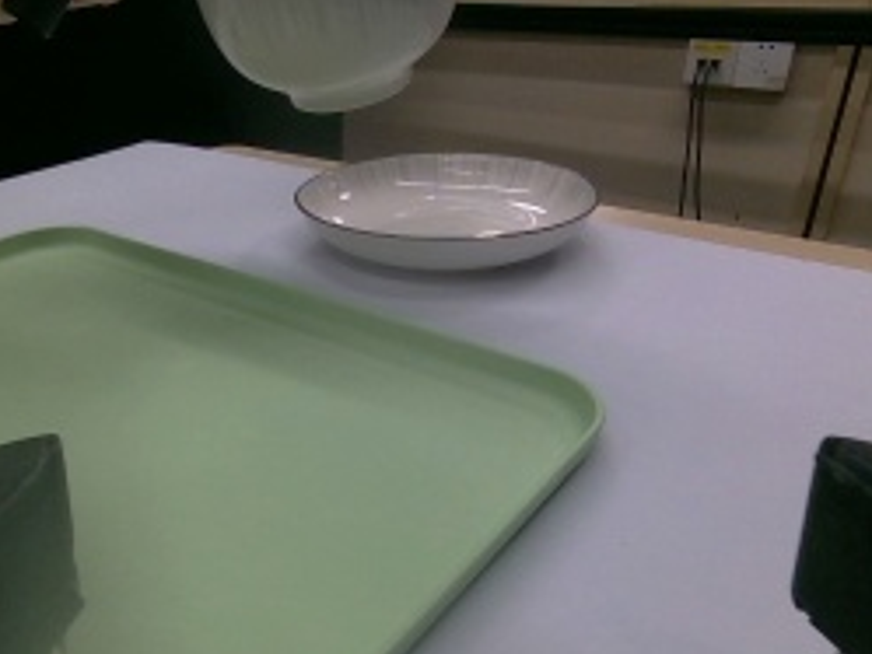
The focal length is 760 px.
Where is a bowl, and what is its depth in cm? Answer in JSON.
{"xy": [327, 47], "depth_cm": 31.0}
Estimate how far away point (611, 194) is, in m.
1.60
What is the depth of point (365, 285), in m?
0.42
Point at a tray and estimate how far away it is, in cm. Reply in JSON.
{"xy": [320, 452], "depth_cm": 27.7}
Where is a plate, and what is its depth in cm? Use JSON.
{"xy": [421, 211], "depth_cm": 50.7}
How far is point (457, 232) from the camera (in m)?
0.47
